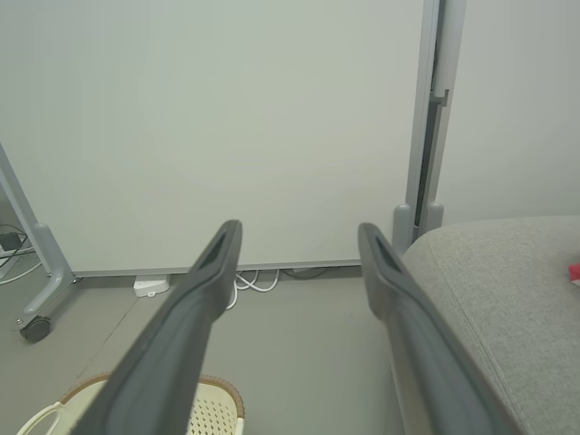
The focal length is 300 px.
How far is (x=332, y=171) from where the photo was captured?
2.268 feet

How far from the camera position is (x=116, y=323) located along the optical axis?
79.4 cm

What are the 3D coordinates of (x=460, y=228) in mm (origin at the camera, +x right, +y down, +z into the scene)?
(252, 16, 427)

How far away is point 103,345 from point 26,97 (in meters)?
0.599

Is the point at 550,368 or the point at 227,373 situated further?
the point at 227,373

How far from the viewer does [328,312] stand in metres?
0.758

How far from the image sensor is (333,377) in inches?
23.74

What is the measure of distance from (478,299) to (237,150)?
55.0cm

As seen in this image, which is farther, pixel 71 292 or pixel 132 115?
pixel 71 292

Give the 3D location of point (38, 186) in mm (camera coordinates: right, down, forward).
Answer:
(-635, -79, 752)

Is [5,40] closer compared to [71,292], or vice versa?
[5,40]

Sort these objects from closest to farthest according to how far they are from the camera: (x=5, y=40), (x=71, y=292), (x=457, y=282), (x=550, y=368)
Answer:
(x=550, y=368)
(x=457, y=282)
(x=5, y=40)
(x=71, y=292)

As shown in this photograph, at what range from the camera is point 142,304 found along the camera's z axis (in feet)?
2.790

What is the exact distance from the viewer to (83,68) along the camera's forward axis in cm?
61.4

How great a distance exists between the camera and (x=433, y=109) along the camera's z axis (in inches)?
24.33

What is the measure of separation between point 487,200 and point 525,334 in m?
0.557

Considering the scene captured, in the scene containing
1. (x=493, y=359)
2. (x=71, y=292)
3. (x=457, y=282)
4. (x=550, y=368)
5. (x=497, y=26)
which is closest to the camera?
(x=550, y=368)

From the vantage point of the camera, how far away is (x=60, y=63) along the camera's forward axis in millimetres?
610

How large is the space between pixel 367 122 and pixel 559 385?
54.5cm

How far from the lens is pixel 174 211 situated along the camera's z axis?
763 mm

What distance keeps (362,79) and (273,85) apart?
0.183 meters

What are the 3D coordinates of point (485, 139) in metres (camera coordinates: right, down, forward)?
(0.436, -0.175, 0.634)

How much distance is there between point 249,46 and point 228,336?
64.6cm
